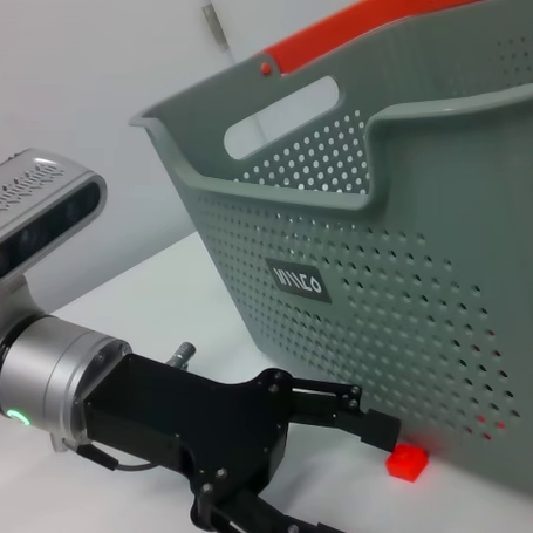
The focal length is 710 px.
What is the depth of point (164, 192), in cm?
87.2
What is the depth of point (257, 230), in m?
0.379
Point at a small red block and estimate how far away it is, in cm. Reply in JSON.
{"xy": [407, 463], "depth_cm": 37.4}
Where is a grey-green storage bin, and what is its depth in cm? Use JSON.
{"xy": [490, 287], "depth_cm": 26.2}
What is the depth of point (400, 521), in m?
0.348
